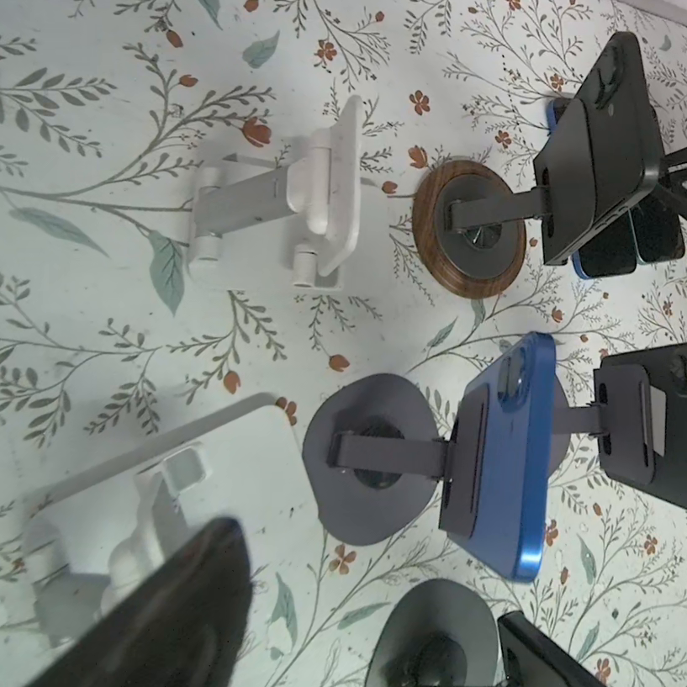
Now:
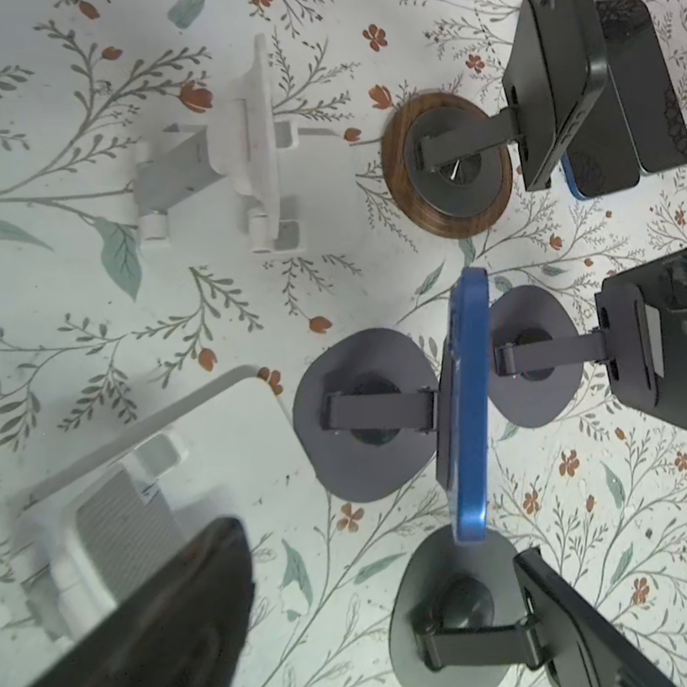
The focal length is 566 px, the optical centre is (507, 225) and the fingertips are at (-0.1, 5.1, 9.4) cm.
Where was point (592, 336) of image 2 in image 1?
[588, 410]
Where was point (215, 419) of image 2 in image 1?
[234, 441]
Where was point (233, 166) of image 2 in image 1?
[313, 206]
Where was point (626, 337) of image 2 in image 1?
[625, 414]
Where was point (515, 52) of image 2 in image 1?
[555, 140]
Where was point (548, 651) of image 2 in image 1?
out of view
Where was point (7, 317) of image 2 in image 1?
[55, 314]
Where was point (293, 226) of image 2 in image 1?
[339, 267]
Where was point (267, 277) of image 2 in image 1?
[297, 310]
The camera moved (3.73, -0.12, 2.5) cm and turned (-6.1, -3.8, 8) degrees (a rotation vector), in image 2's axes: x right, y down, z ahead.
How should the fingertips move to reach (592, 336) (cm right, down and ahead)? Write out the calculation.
Match in image 1: (588, 410)
Lens distortion: small
Without the rotation = (588, 410) rotated by (6.1, 3.8, -8) degrees = (644, 332)
Parallax in x = 644 - 592 = 52 px
Pixels from centre = 644 - 507 = 137 px
Depth = (focal length * move right - pixels from centre * move ahead) / parallax = (566 * 3.73 - 137 * 2.5) / 52 = (2111.18 - 342.5) / 52 = 1768.68 / 52 = 34.0 cm
Right of the camera ~ 5.1 cm
Down from the camera ~ 6.3 cm
Offset = (right, down, depth) - fingertips = (5.1, 6.3, 34.0) - (-0.1, 5.1, 9.4) = (5.2, 1.2, 24.6) cm
Between the fingers? no
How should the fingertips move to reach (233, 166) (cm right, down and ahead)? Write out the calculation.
Match in image 1: (313, 206)
Lens distortion: small
Without the rotation = (313, 206) rotated by (6.1, 3.8, -8) degrees = (348, 171)
Parallax in x = 348 - 233 = 115 px
Pixels from centre = 348 - 507 = -159 px
Depth = (focal length * move right - pixels from centre * move ahead) / parallax = (566 * 3.73 - (-159) * 2.5) / 115 = (2111.18 - (-397.5)) / 115 = 2508.68 / 115 = 21.8 cm
Right of the camera = (x - centre x) * depth / focal length = (233 - 507) * 21.8 / 566 = -10.6 cm
Down from the camera = (y - centre y) * depth / focal length = (166 - 225) * 21.8 / 566 = -2.3 cm
Offset = (right, down, depth) - fingertips = (-10.6, -2.3, 21.8) - (-0.1, 5.1, 9.4) = (-10.5, -7.4, 12.4) cm
Between the fingers? no
